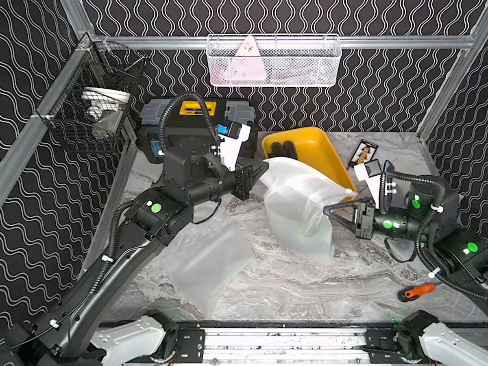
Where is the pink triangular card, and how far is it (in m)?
(247, 64), 0.880 m
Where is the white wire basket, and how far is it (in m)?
(235, 59), 0.905 m
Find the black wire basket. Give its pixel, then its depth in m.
(92, 106), 0.883 m
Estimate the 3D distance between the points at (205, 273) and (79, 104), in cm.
64.0
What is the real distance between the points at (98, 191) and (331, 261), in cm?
79.3
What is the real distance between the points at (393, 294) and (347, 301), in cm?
13.4
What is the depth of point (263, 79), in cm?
91.7
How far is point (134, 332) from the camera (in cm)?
57.3
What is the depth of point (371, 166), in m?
0.574
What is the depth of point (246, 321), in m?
0.804
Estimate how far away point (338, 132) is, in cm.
125.8
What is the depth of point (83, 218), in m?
0.933
